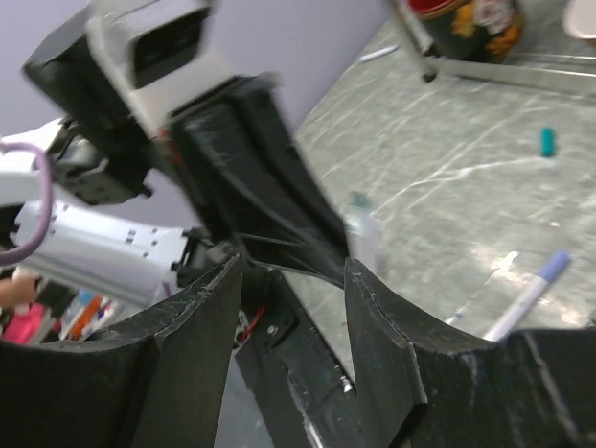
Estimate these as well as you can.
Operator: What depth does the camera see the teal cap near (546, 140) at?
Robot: The camera is separated from the teal cap near (546, 140) by 38.4 centimeters.
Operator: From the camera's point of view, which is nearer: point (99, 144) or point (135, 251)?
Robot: Point (99, 144) and point (135, 251) differ in depth, and the closer of them is point (99, 144).
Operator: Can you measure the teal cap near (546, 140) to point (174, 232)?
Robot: Taking depth into account, the teal cap near (546, 140) and point (174, 232) are 44.2 centimeters apart.
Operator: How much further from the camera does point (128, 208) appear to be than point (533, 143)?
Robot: Point (128, 208) is more remote from the camera than point (533, 143) by 34.0 centimeters.
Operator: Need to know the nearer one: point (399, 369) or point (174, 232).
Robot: Of point (399, 369) and point (174, 232), the one in front from the camera's view is point (399, 369).
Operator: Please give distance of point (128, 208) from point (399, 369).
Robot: The 3D distance between point (128, 208) and point (399, 369) comes to 76.5 centimeters.
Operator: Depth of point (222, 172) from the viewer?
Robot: The distance between the lens and point (222, 172) is 19.0 centimeters.
